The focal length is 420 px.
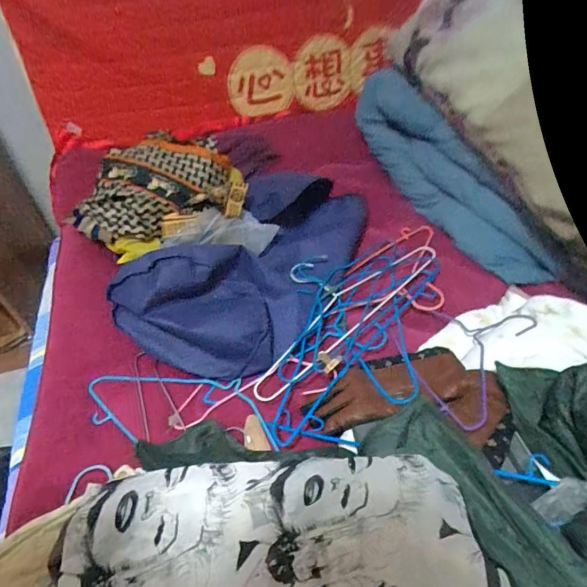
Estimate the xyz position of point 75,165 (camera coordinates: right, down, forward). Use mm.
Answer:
(-634, -372, 1235)

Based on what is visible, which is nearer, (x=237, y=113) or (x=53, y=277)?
(x=53, y=277)

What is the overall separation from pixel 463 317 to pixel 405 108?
1.751 ft

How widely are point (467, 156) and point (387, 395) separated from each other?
0.507 meters

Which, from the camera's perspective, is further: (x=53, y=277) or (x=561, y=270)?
(x=53, y=277)

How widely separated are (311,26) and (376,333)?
0.876 m

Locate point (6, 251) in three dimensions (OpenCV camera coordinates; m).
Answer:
(-0.782, -0.114, 1.158)

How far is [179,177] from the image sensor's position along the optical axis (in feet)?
2.959

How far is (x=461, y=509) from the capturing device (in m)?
0.427

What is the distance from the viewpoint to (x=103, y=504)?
47.9 cm

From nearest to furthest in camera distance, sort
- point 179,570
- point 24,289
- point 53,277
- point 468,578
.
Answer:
point 468,578, point 179,570, point 53,277, point 24,289

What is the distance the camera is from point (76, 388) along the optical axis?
742 millimetres

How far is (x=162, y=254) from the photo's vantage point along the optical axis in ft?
2.446

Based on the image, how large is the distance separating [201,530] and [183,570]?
0.129ft

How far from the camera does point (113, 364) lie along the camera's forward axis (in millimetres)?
780

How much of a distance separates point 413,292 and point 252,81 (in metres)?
0.792

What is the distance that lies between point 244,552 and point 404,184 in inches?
32.17

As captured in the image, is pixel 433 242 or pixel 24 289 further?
pixel 24 289

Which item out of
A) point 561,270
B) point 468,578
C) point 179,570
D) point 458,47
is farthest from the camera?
point 458,47

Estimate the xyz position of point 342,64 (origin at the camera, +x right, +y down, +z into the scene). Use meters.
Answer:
(0.142, -0.660, 1.222)

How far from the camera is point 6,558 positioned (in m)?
0.519

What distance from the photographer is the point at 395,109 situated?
1.029 m

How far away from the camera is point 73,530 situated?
1.533 ft
